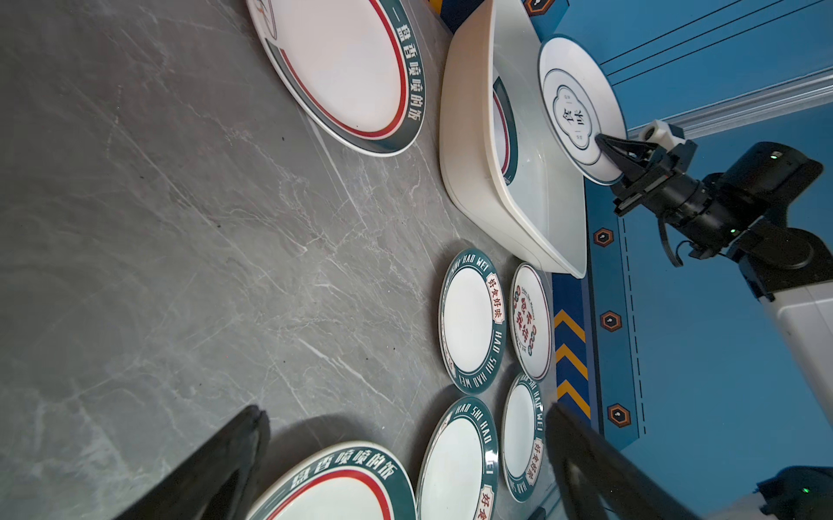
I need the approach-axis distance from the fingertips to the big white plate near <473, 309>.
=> 28.0 centimetres
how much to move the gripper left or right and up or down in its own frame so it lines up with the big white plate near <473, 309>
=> 10.1 centimetres right, then 16.5 centimetres down
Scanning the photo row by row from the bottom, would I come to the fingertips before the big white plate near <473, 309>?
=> yes
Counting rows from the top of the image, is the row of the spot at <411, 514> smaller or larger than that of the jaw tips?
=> larger
